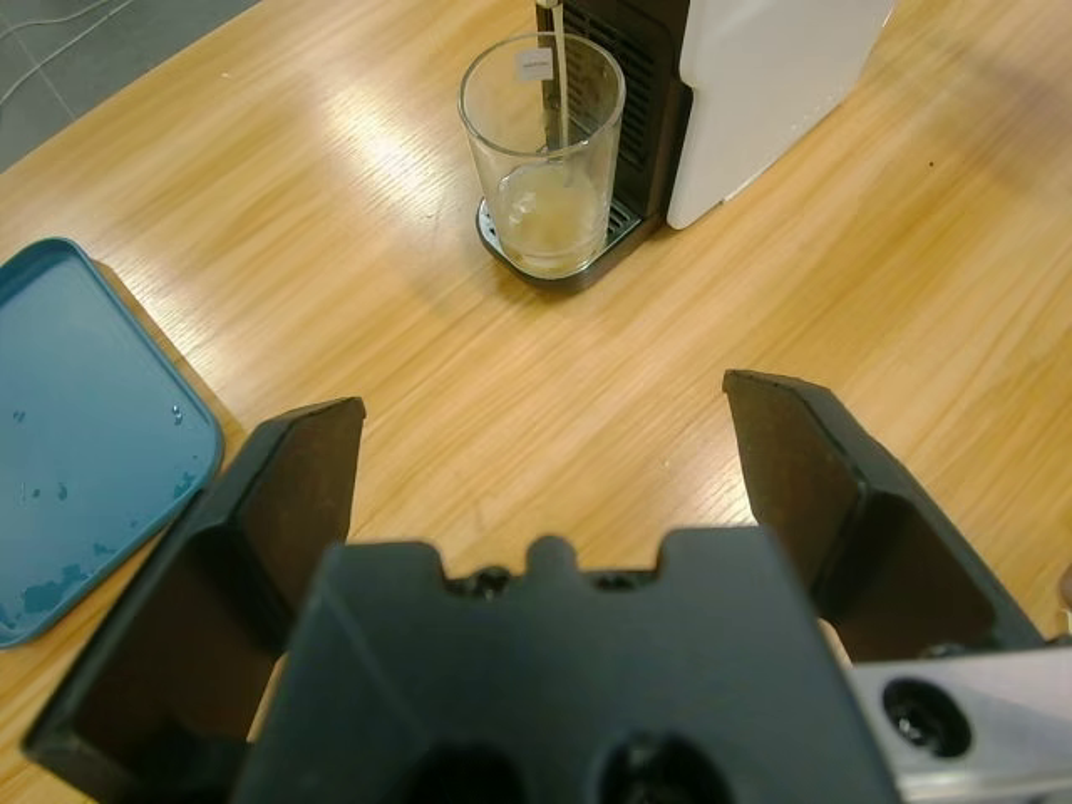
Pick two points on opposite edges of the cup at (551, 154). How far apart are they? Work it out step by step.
True size ≈ 6.7 cm
Edges: (470, 144), (616, 163)
Size in the image = √((616 - 470)² + (163 - 144)²) = 147 px
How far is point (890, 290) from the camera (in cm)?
29.4
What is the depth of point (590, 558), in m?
0.255
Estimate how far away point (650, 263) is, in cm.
30.8
